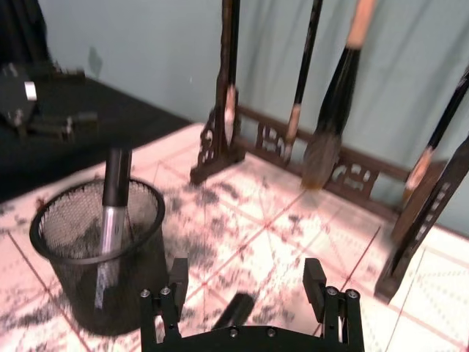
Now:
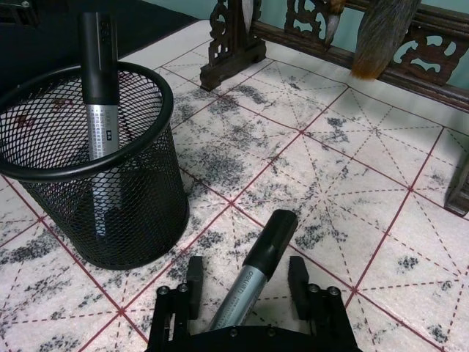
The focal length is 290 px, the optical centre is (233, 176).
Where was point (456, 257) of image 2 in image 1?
[379, 338]
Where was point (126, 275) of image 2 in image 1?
[112, 341]
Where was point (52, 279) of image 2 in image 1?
[50, 343]
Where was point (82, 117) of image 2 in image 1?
[96, 211]
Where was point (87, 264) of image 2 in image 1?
[81, 330]
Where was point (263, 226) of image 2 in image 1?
[228, 305]
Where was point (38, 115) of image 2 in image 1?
[65, 210]
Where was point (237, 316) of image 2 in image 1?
out of view
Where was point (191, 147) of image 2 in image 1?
[177, 234]
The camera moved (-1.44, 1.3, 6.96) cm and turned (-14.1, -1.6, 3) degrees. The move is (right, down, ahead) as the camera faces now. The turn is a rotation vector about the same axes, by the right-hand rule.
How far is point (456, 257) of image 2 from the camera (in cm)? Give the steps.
In image 1: (379, 338)
Lens distortion: small
With the camera's turn undone = (379, 338) rotated by (14.1, 1.6, -3) degrees = (381, 249)
Parallax in x = 381 - 456 = -75 px
Pixels from centre = 381 - 233 = 148 px
Depth = (focal length * move right - pixels from centre * move ahead) / parallax = (290 * (-1.44) - 148 * 6.96) / (-75) = (-417.6 - 1030.08) / (-75) = -1447.68 / (-75) = 19.3 cm
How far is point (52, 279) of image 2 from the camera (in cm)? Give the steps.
In image 1: (50, 343)
Lens distortion: small
With the camera's turn undone = (50, 343) rotated by (14.1, 1.6, -3) degrees = (85, 264)
Parallax in x = 85 - 52 = 33 px
Pixels from centre = 85 - 233 = -148 px
Depth = (focal length * move right - pixels from centre * move ahead) / parallax = (290 * (-1.44) - (-148) * 6.96) / 33 = (-417.6 - (-1030.08)) / 33 = 612.48 / 33 = 18.6 cm
